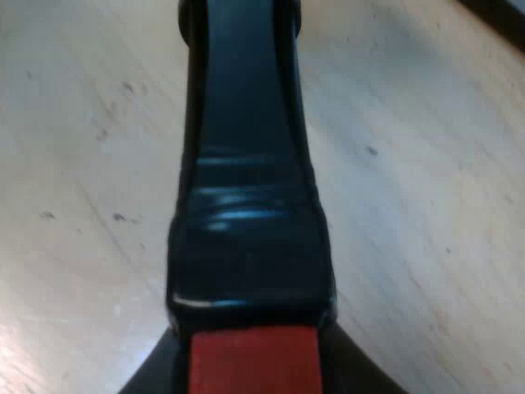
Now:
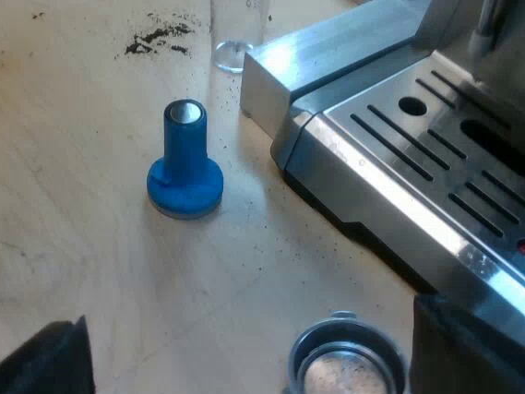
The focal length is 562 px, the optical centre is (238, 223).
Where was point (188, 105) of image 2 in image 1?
out of view
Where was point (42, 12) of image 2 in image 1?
out of view
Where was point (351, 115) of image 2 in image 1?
out of view
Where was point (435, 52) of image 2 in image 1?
out of view
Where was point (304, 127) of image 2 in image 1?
out of view
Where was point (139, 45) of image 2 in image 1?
out of view
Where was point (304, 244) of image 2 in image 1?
out of view
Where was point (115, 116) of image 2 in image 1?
out of view
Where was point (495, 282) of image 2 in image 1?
out of view
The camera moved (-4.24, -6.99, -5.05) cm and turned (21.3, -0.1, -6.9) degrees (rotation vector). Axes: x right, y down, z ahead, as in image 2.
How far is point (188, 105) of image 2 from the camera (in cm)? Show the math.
Same point in image 1: out of view, so can't triangulate
Depth by eye ≈ 33.5 cm
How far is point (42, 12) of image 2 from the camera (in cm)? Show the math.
Same point in image 1: out of view, so can't triangulate
Depth by eye ≈ 49.3 cm
